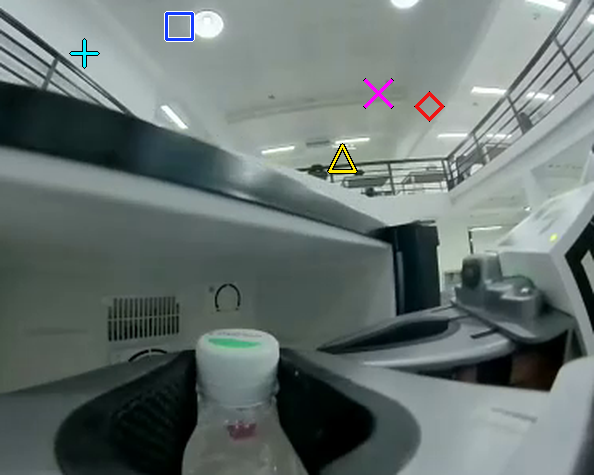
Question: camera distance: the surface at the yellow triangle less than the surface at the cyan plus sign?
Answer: No.

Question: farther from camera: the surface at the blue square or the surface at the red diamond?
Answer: The surface at the red diamond.

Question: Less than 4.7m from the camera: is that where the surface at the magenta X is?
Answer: No.

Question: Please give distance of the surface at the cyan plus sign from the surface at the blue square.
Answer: 2.09m.

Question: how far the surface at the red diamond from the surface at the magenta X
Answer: 1.79m.

